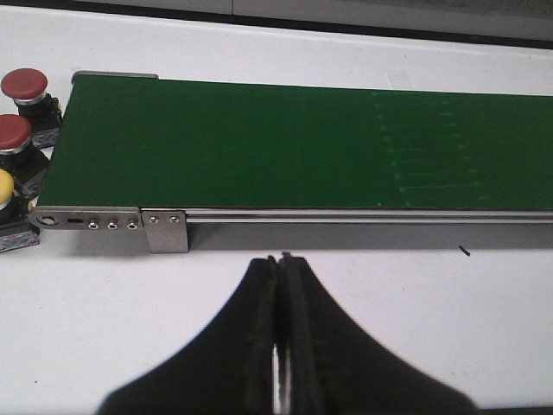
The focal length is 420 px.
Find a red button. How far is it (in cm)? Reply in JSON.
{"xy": [26, 82], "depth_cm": 38.3}
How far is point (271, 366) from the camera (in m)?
0.08
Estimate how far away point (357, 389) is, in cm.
6.2
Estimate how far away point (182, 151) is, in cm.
36.6
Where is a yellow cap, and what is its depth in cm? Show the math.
Location: (6, 181)
Endpoints: (6, 171), (6, 201)
Apparent size = 201 - 171 = 30 px
Real size: about 2.3 cm
Distance = focal length * real size / apparent size = 420 * 2.3 / 30 = 32.2 cm
